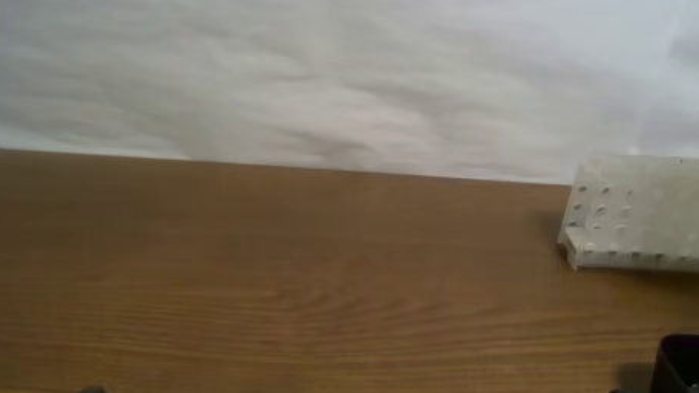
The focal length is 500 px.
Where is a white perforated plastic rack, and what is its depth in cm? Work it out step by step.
Pixel: (675, 214)
Endpoints: (680, 271), (687, 160)
Apparent span = √((687 - 680)² + (271 - 160)²) = 111 px
Physical span ≈ 10.1 cm
Distance from the camera = focal length × physical span / apparent span = 500 × 10.1 / 111 = 45.5 cm
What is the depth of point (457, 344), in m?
0.369
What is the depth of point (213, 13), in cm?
55.9
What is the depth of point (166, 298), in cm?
40.3
